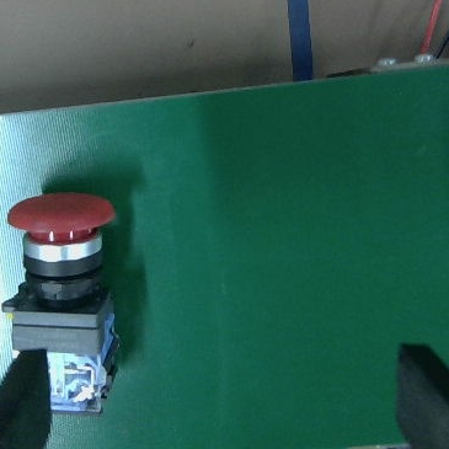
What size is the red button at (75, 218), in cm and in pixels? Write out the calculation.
Actual span ≈ 3.9 cm
Edges: (7, 218), (112, 218)
Span in pixels = 112 − 7 = 105 px
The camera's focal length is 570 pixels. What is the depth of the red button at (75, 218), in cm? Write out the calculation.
Depth = focal length × actual span / span in pixels = 570 × 3.9 / 105 = 21.2 cm
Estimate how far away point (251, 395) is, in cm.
23.7
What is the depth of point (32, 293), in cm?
22.0
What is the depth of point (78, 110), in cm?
22.9
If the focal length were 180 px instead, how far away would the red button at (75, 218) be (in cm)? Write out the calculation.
Depth = focal length × actual span / span in pixels = 180 × 3.9 / 105 = 6.7 cm
